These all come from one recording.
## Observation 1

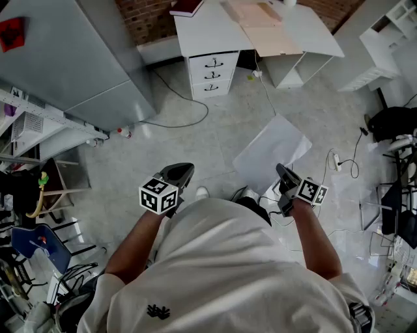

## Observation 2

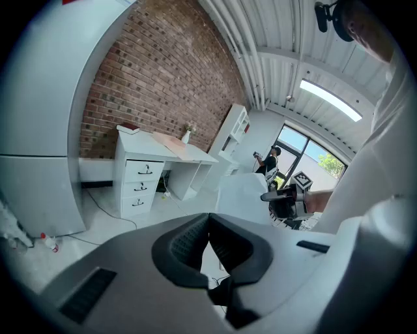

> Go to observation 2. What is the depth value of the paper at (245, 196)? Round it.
About 1 ft.
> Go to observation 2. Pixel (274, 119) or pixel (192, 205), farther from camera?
Pixel (274, 119), I'd say.
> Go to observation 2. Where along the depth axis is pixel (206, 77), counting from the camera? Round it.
4 ft or so.
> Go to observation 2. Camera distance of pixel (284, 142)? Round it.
About 10 ft from the camera.
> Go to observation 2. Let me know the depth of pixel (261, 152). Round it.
Maybe 10 ft.
